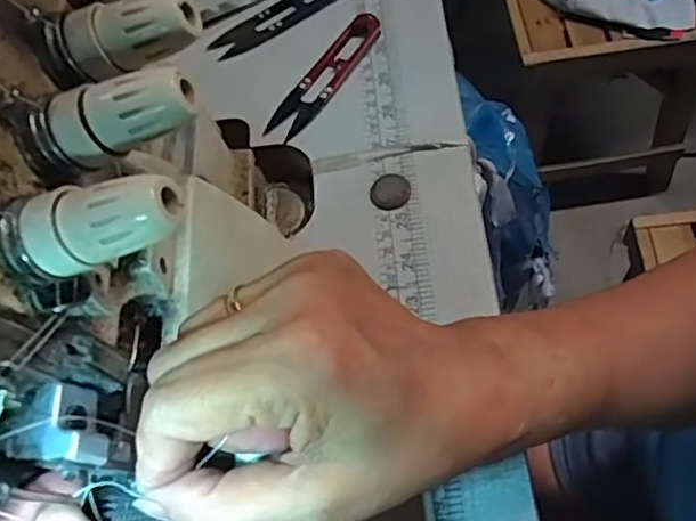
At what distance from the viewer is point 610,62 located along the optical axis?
2.757 ft

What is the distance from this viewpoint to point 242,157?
0.388m

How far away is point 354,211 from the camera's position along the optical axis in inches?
14.88

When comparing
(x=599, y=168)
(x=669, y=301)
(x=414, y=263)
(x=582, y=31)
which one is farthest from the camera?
(x=599, y=168)

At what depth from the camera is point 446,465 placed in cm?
20.2

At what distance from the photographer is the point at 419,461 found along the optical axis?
0.199 m

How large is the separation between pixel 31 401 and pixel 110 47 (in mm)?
105

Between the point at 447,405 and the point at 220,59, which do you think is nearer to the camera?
the point at 447,405

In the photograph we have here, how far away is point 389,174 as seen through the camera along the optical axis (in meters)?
0.383

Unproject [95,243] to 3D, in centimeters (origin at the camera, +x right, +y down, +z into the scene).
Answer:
(-6.2, -0.5, 18.5)

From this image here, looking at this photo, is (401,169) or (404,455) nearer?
(404,455)

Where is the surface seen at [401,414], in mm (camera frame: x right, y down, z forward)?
(16, 44, 194)

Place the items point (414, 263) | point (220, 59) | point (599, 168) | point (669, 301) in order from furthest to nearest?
point (599, 168) → point (220, 59) → point (414, 263) → point (669, 301)

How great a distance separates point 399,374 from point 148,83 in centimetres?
10.7

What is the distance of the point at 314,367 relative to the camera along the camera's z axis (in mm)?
179

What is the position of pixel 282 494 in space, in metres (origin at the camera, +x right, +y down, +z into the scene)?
(-0.017, 0.064, 0.193)

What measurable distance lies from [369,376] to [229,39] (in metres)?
0.325

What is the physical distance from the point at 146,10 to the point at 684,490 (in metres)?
0.420

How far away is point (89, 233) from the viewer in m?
0.184

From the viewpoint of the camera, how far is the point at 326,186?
1.271 feet

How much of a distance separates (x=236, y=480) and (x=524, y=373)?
0.097 metres

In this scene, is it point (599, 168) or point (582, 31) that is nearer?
point (582, 31)

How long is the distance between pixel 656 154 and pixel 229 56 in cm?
84.5
